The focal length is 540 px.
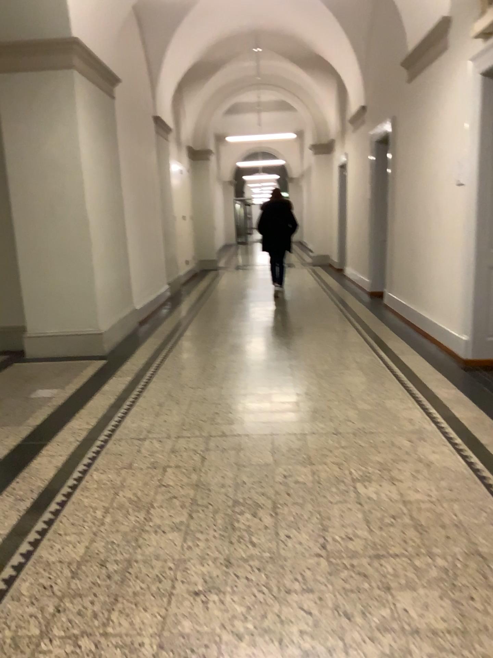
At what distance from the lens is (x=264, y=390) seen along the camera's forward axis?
4.28m

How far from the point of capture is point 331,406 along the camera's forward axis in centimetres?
391

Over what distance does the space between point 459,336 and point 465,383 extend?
747 mm

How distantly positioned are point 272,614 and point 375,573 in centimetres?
46

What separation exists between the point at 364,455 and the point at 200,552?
123 centimetres

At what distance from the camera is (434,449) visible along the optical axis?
123 inches

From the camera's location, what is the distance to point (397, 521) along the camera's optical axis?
2.42 metres

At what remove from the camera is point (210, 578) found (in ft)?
6.86

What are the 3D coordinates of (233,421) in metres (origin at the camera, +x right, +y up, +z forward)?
(-0.08, -0.67, 3.67)

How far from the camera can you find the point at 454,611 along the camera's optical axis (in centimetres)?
187

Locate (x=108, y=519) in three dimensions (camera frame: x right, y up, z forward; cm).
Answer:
(-64, -92, 254)

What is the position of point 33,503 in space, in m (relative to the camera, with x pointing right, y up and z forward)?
(-1.05, -0.90, 2.70)

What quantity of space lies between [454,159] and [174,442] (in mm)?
3633

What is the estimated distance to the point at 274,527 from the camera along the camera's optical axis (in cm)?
242

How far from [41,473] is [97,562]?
39.1 inches

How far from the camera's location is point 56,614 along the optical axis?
1.93 meters

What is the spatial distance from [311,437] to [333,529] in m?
1.01

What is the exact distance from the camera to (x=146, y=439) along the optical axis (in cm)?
342
